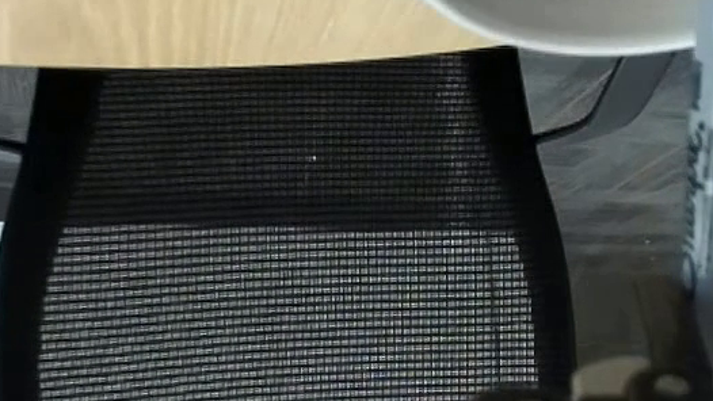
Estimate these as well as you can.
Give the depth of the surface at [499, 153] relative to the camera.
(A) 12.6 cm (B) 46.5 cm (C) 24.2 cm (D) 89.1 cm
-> D
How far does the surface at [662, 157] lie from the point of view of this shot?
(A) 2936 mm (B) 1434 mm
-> A
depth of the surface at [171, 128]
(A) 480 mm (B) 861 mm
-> B
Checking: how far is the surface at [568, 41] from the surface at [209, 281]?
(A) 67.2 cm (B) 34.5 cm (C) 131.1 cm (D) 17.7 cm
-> A
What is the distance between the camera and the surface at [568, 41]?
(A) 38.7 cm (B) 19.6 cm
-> B
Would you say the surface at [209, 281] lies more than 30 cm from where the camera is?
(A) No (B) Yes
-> B
